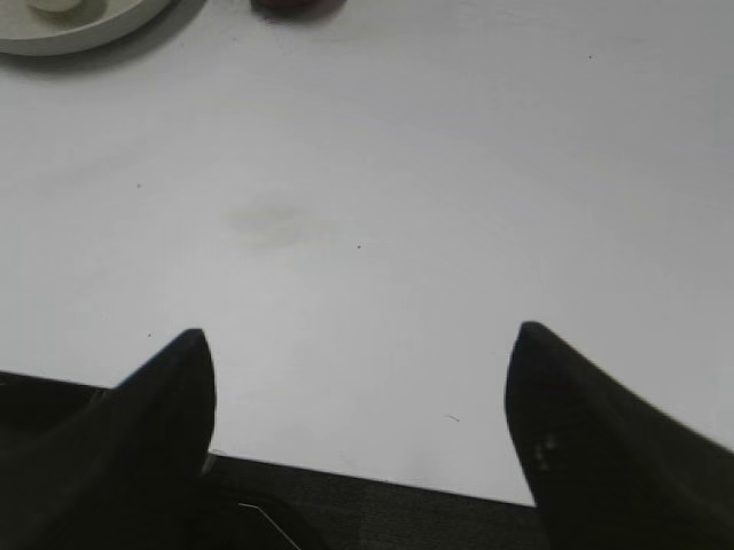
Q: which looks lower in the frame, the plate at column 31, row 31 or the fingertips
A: the fingertips
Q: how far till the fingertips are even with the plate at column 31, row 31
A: approx. 0.309 meters
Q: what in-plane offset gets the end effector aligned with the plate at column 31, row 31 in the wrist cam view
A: left: 0.214 meters, up: 0.052 meters
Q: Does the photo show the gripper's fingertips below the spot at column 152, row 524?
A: no
